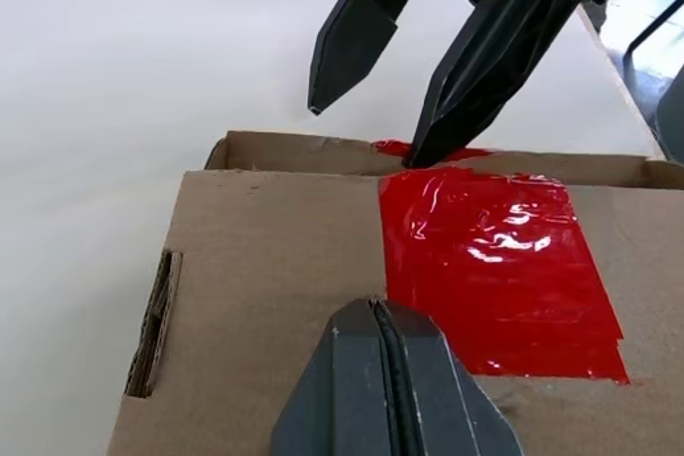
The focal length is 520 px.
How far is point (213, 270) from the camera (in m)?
0.112
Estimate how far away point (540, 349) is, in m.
0.100
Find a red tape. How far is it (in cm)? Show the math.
Location: (487, 251)
Edges: (386, 266), (600, 279)
Span in pixels = √((600 - 386)² + (279 - 266)²) = 214 px
Actual span ≈ 4.7 cm
Distance from the camera = focal length · actual span / span in pixels = 520 · 4.7 / 214 = 11.4 cm
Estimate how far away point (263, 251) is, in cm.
11.6
